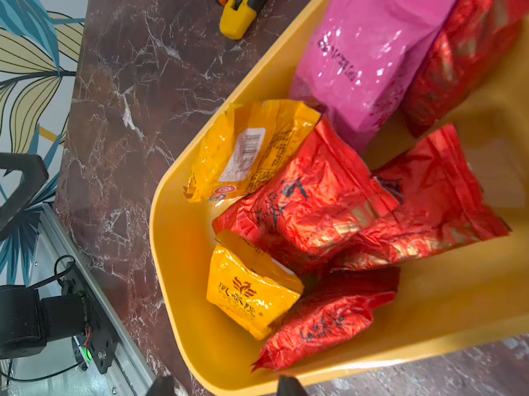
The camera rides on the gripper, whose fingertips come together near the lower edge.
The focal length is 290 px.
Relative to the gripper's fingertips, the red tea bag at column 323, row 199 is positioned 53 millimeters right, 31 millimeters up and 83 millimeters forward.
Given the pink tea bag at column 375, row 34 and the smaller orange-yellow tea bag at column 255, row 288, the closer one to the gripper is the smaller orange-yellow tea bag.
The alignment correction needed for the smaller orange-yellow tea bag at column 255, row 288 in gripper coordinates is 18 millimeters right and 20 millimeters down.
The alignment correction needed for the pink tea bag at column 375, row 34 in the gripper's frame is 62 millimeters right and 101 millimeters up.
